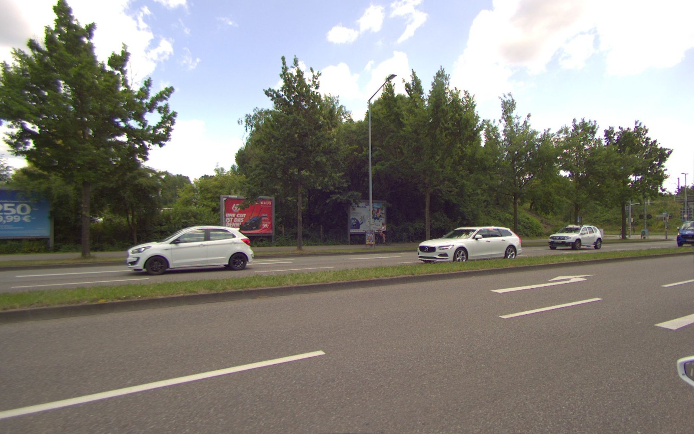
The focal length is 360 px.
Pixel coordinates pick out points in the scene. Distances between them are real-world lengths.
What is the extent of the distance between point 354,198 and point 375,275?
20645mm

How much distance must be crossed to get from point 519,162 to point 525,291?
24.8 metres

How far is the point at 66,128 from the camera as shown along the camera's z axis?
46.1 feet

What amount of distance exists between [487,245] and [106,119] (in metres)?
17.2

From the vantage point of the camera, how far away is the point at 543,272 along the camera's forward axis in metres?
9.99

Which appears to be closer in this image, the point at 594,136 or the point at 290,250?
the point at 290,250

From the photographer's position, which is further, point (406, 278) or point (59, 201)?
point (59, 201)

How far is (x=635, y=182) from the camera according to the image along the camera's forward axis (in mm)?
36944

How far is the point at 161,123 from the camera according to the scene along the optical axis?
668 inches

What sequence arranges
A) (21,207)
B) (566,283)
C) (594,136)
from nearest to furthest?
(566,283), (21,207), (594,136)

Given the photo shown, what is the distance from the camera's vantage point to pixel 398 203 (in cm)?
3536

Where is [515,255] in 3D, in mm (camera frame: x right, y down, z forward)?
(5807, 1210, 12445)

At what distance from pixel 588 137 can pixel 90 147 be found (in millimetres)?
39586

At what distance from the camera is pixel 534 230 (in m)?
42.6

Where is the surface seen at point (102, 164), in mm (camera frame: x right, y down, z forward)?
(-10827, -2333, 15577)

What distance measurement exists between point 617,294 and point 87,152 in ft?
60.0

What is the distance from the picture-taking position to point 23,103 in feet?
42.1

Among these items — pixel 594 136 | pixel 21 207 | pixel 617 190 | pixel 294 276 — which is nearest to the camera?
pixel 294 276

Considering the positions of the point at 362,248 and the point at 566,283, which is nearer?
the point at 566,283

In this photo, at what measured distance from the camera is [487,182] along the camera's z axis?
29.7m

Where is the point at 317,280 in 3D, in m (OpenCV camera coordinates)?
(-0.67, 1.21, 7.43)

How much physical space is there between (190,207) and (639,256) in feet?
86.6

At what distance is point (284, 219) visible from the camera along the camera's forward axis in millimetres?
31343
